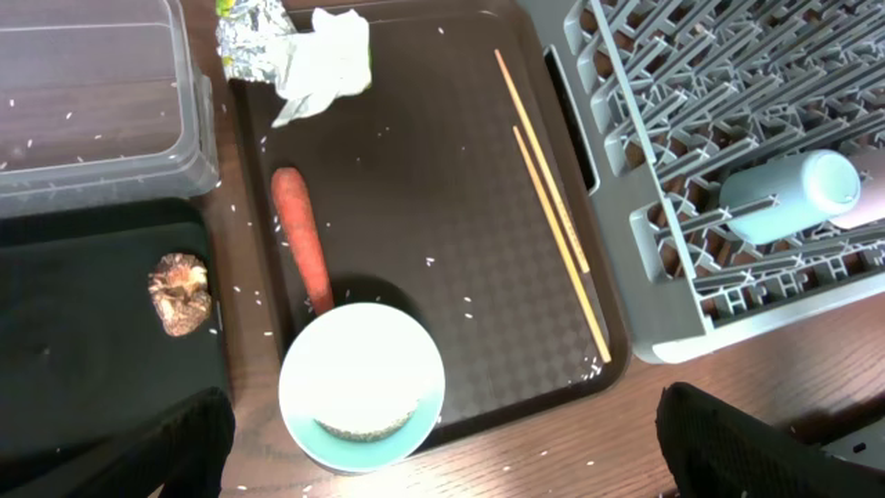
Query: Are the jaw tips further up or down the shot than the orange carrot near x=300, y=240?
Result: down
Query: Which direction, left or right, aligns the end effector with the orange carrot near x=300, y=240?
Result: left
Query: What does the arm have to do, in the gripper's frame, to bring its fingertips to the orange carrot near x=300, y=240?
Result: left: 0.117 m / down: 0.081 m / forward: 0.259 m
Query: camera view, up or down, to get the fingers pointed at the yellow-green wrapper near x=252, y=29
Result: up
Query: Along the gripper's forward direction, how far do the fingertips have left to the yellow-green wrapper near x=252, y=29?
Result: 0.334 m
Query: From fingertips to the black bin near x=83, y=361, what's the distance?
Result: 0.370 m
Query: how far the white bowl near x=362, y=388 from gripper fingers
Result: 0.288 m
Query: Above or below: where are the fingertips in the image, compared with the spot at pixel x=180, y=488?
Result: above
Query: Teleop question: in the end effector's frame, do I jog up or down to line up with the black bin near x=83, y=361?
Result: down
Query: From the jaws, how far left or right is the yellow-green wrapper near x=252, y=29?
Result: left: 0.158 m
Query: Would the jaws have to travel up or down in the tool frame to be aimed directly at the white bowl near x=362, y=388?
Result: down
